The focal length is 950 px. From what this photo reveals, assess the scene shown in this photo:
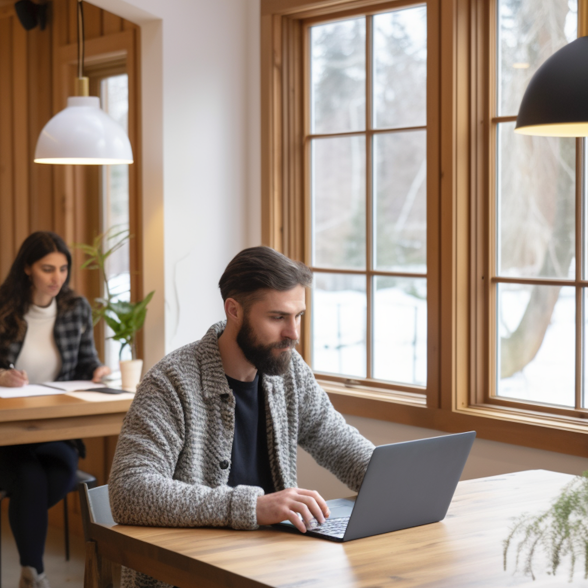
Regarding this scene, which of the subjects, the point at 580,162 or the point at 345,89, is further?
the point at 345,89

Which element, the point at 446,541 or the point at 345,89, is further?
the point at 345,89

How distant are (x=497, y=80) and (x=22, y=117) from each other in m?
2.74

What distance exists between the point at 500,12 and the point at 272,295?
172 centimetres

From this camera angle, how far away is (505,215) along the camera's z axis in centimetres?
343

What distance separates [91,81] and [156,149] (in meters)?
0.98

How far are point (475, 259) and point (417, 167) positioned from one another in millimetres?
473

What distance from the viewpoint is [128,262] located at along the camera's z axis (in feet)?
15.4

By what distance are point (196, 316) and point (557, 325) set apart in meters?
1.63

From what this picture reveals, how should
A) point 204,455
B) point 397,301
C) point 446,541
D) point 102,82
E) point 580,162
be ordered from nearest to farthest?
point 446,541 → point 204,455 → point 580,162 → point 397,301 → point 102,82

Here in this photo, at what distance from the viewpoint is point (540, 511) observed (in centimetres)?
185

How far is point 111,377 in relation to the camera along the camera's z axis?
4.01 m

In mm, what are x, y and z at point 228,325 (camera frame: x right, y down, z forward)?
(-160, 78, 2342)

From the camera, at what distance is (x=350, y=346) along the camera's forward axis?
402cm

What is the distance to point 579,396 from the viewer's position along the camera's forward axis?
3.19m

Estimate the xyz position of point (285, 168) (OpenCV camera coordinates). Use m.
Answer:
(-0.04, -0.55, 4.18)

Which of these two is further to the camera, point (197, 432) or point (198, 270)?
point (198, 270)

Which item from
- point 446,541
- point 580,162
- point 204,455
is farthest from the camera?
point 580,162

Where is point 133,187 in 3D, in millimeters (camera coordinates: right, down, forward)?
(-750, -499, 4484)

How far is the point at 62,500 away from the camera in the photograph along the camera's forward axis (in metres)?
4.85

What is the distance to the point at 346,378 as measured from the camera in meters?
4.02

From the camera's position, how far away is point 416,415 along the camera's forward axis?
3.56 m

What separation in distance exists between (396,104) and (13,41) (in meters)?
2.39
